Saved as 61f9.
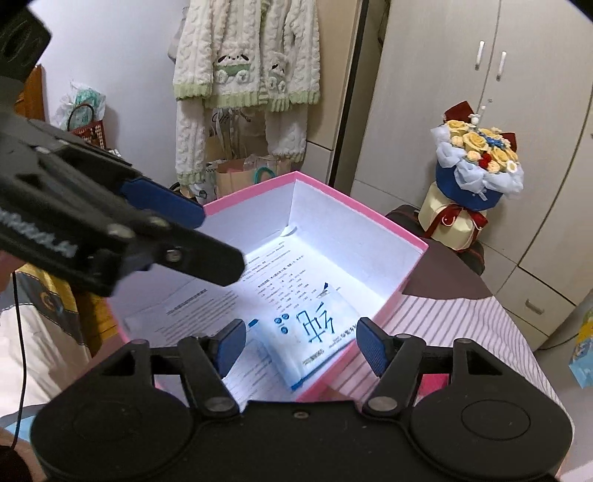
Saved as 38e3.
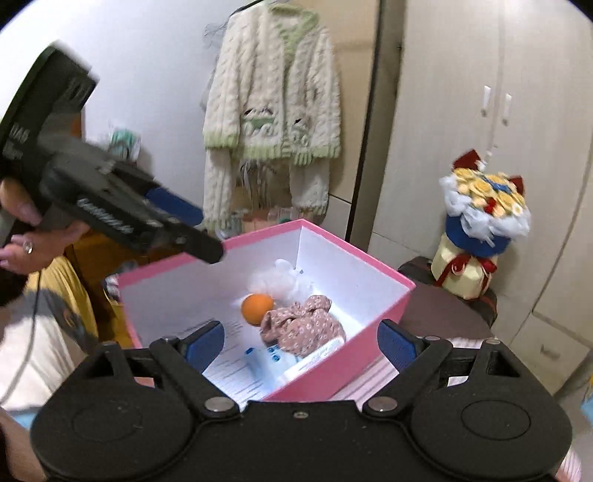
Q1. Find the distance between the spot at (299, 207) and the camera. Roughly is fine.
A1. About 1.29 m.

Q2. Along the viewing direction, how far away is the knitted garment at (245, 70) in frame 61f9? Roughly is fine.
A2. It's about 0.74 m away.

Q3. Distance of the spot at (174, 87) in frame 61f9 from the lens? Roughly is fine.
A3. It's about 0.67 m away.

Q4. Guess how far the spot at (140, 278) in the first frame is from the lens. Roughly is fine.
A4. It's 0.26 m away.

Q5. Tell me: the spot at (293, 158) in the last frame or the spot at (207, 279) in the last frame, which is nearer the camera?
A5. Should be the spot at (207, 279) in the last frame.

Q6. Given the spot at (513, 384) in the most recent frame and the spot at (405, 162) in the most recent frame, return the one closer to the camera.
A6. Pretty sure it's the spot at (513, 384) in the most recent frame.

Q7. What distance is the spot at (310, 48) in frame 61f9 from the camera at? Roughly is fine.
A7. Around 0.80 m.

